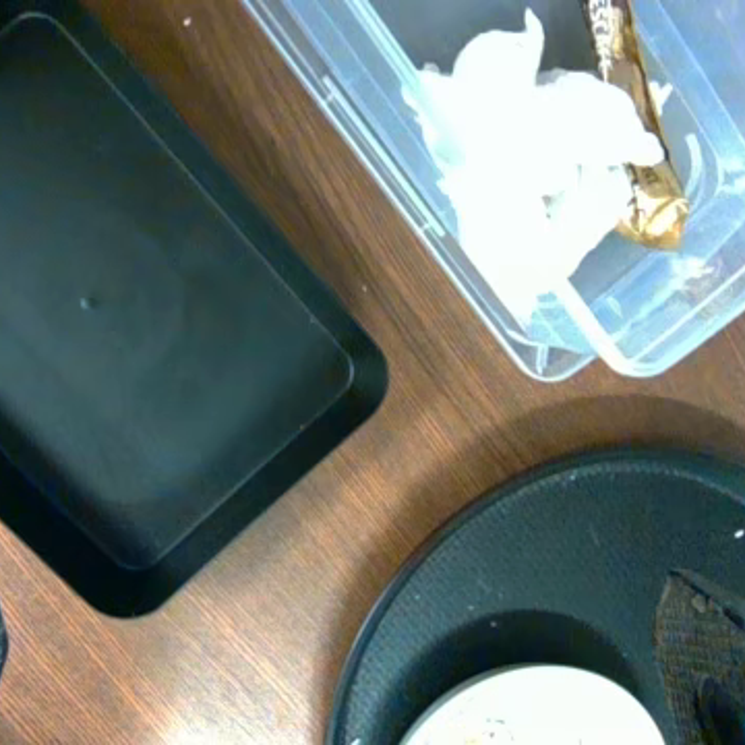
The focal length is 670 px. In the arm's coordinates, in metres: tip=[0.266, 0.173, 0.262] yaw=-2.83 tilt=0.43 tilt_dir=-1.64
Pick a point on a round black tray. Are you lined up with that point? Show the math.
Round black tray: pixel (528, 586)
Going straight down, the gripper lands at: (246, 408)
Offset right in the image ≈ 0.167 m
Offset up in the image ≈ -0.107 m
Image right, in the arm's axes = (cos(yaw), sin(yaw)) = (cos(-2.83), sin(-2.83)) = (-0.952, -0.307)
Image up, in the arm's axes = (-sin(yaw), cos(yaw)) = (0.307, -0.952)
Move = offset right * image right + offset up * image up = 0.167 * (-0.952, -0.307) + (-0.107) * (0.307, -0.952) = (-0.192, 0.051) m
New position = tip + move = (0.266, 0.173) + (-0.192, 0.051) = (0.074, 0.224) m
Length of the move = sqrt((-0.192)^2 + 0.051^2) = 0.199 m
Lined up (within 0.02 m)? 0.199 >= 0.02, so no
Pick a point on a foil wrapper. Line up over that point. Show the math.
Foil wrapper: pixel (652, 224)
Going straight down, the gripper lands at: (246, 408)
Offset right in the image ≈ 0.220 m
Offset up in the image ≈ 0.102 m
Image right, in the arm's axes = (cos(yaw), sin(yaw)) = (cos(-2.83), sin(-2.83)) = (-0.952, -0.307)
Image up, in the arm's axes = (-sin(yaw), cos(yaw)) = (0.307, -0.952)
Move = offset right * image right + offset up * image up = 0.220 * (-0.952, -0.307) + 0.102 * (0.307, -0.952) = (-0.178, -0.165) m
New position = tip + move = (0.266, 0.173) + (-0.178, -0.165) = (0.088, 0.008) m
Length of the move = sqrt((-0.178)^2 + (-0.165)^2) = 0.243 m
Already lined up (within 0.02 m)? 0.243 >= 0.02, so no
